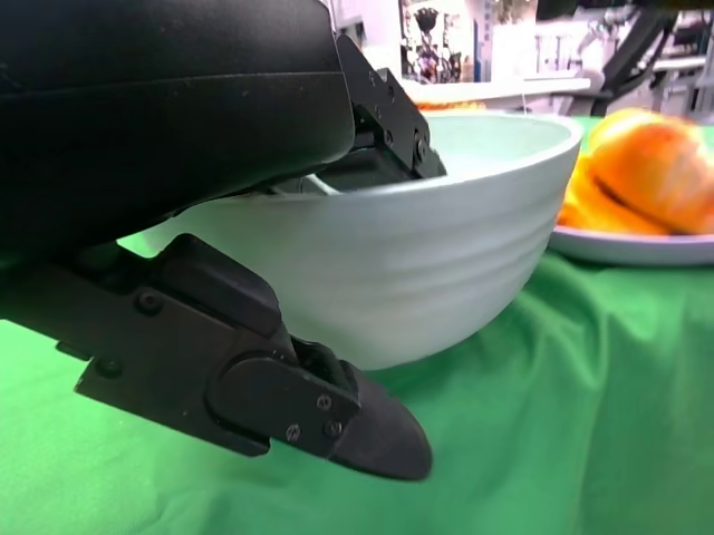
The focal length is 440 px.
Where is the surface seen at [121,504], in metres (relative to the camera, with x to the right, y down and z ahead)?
(-0.085, 0.083, 0.150)

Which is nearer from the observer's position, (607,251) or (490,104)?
(607,251)

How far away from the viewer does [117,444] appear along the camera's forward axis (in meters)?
0.177

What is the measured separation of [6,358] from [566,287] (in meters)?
0.317

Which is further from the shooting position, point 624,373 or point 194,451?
point 624,373

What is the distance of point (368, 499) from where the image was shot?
0.488 feet

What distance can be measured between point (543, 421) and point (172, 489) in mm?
153

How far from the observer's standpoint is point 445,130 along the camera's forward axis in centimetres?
22.3

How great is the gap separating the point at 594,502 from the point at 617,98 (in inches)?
72.73

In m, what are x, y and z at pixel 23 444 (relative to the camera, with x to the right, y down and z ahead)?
(-0.144, 0.074, 0.182)

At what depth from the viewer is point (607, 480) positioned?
0.668 feet

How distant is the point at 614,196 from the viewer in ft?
0.929

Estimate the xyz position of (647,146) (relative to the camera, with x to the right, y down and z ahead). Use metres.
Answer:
(0.167, -0.072, 0.254)

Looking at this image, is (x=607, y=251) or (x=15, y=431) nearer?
(x=15, y=431)

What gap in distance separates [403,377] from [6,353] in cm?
23.0

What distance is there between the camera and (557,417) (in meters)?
0.195

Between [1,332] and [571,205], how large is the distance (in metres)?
0.370

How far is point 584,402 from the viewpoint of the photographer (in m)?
0.199

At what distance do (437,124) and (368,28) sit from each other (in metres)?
1.251

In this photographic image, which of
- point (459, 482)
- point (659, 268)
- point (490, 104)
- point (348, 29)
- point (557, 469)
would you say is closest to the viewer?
point (459, 482)

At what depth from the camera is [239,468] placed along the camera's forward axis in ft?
0.515

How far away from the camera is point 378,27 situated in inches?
49.44

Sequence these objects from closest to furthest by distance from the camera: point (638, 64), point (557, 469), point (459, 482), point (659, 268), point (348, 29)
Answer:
point (459, 482) < point (557, 469) < point (659, 268) < point (348, 29) < point (638, 64)
